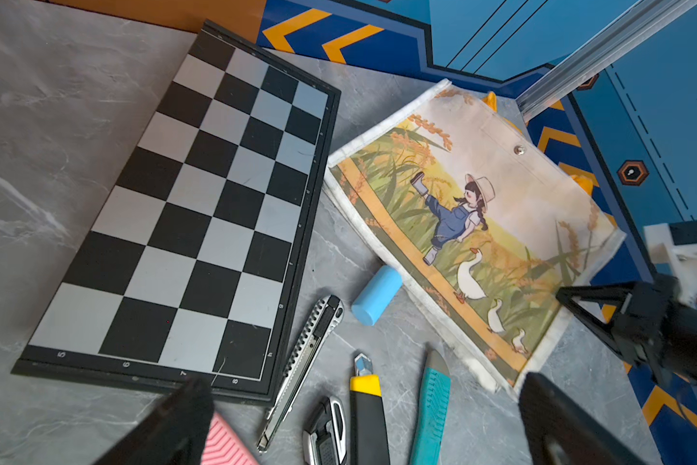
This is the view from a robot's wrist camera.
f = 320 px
**Question:** What lateral correction lines the TCP up with the light blue cylinder, in mm? Just the number. Use signs: + is right.
**Answer:** 7

**Question:** If the hand keeps moving straight where it points, how far until the fingertips are level with the chessboard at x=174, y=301, in mm? Just the number.
**Answer:** 120

**Question:** Distance from the jaw tips to the teal knife along the approach axis, in mm? Just the number.
**Answer:** 164

